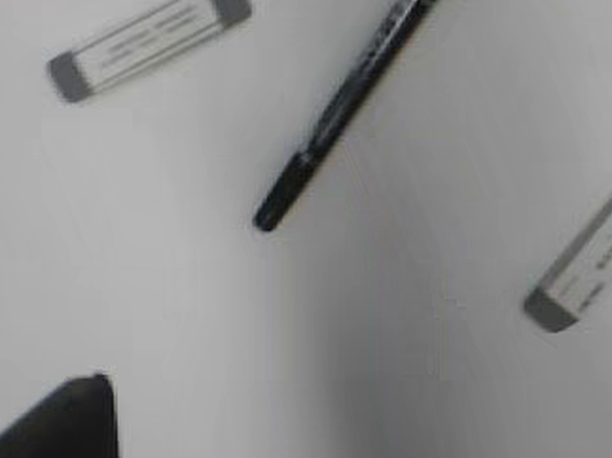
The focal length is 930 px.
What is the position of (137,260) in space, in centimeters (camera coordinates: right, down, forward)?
(-5.6, 1.0, 31.6)

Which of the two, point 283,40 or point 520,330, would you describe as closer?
point 283,40

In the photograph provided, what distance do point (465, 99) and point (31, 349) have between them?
169 millimetres

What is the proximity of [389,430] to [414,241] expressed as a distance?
69 mm

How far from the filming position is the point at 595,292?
31.2cm

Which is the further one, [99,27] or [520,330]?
[520,330]

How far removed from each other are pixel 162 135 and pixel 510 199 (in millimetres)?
119

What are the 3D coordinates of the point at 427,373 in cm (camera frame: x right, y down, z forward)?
(4.3, 5.1, 32.7)

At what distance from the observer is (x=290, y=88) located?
30.5cm

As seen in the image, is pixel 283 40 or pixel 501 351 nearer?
pixel 283 40

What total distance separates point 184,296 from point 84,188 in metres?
0.049

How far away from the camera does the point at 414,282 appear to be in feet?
1.049

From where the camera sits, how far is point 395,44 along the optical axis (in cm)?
29.5

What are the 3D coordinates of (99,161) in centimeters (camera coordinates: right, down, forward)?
(-6.8, -2.2, 30.9)

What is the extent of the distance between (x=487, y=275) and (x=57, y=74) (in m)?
0.156

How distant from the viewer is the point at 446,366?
0.326 meters

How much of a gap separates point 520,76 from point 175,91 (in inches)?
4.49

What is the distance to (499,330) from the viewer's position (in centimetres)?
32.4

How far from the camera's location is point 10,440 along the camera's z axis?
0.101m

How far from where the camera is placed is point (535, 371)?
1.074 ft

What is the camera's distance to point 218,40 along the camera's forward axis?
0.302m
